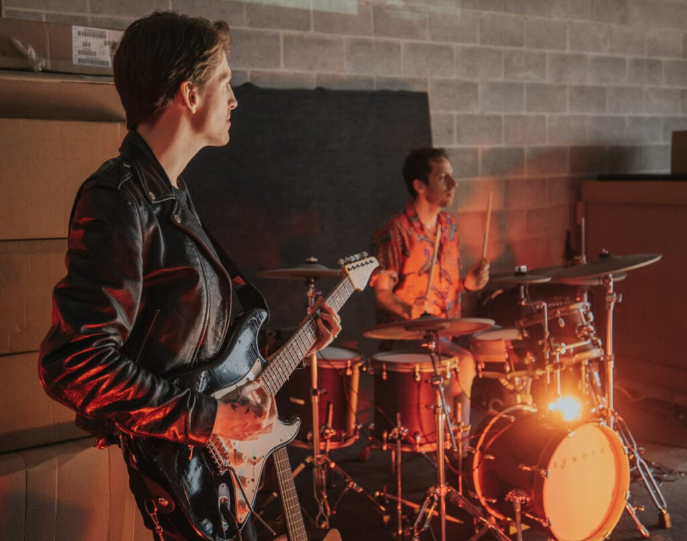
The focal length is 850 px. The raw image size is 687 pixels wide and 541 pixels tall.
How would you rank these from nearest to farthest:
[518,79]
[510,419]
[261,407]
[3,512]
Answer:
[261,407] < [3,512] < [510,419] < [518,79]

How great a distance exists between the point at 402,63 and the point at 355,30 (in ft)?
1.22

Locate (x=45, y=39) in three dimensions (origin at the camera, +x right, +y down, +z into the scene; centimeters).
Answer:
(-89, -69, 254)

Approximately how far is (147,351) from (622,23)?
5292mm

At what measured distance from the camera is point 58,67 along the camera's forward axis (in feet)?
8.36

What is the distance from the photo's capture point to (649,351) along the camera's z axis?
5535 millimetres

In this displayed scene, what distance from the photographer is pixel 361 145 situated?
4.80 m

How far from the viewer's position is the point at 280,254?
4605 millimetres

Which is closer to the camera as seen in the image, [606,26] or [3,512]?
[3,512]

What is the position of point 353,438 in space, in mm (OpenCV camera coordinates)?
(44, 764, 3875)

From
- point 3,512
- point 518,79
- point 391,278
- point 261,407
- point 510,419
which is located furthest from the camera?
point 518,79

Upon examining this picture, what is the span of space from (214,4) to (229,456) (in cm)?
303

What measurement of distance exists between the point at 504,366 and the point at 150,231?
258cm

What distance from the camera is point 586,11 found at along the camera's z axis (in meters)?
5.79

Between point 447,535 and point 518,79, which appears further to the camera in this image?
point 518,79

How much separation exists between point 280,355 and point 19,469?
0.92 m

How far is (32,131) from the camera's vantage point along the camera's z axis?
2.43 m

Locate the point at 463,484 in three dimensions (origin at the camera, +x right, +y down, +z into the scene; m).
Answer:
(0.49, 0.88, 3.52)

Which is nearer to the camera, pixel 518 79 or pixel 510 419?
pixel 510 419

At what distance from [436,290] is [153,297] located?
9.16 feet

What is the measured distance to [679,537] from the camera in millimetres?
3352

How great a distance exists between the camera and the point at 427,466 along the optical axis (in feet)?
14.0

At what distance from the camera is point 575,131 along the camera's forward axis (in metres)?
5.85
